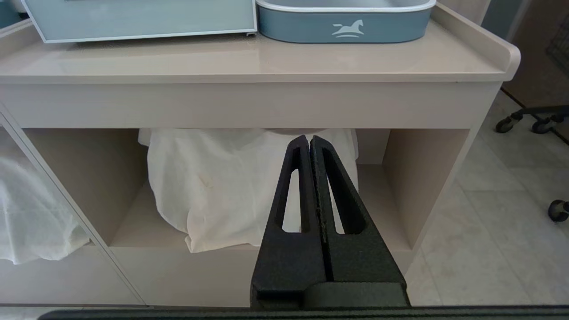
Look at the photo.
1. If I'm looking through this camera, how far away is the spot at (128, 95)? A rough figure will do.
approximately 18 inches
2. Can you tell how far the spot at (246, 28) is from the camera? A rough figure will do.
approximately 21 inches
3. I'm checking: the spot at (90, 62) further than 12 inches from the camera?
yep
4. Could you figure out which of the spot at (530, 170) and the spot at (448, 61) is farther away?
the spot at (530, 170)
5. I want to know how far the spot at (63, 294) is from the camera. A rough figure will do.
approximately 38 inches
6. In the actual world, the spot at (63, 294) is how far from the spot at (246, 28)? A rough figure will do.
approximately 42 inches
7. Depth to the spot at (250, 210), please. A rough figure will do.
approximately 29 inches
